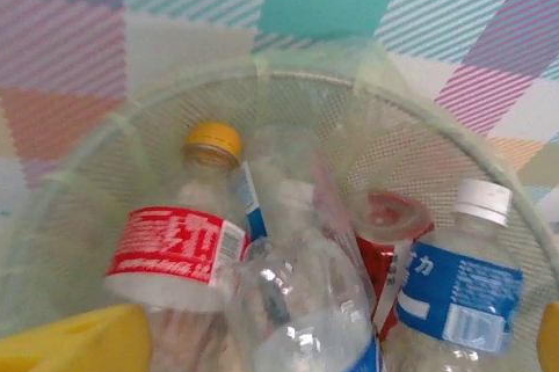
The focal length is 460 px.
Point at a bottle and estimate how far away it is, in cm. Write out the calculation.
Position in the image: (461, 293)
Edge pixels: (398, 295), (512, 324)
Apparent span = √((512 − 398)² + (324 − 295)²) = 118 px
True span ≈ 6.0 cm
Depth = focal length × true span / apparent span = 460 × 6.0 / 118 = 23.4 cm
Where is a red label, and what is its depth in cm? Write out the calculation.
Position in the image: (182, 242)
Edge pixels: (121, 238), (244, 250)
Apparent span = √((244 − 121)² + (250 − 238)²) = 124 px
True span ≈ 5.6 cm
Depth = focal length × true span / apparent span = 460 × 5.6 / 124 = 20.8 cm
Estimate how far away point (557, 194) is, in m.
0.630
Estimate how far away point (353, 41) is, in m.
0.348
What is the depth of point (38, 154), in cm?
39.3
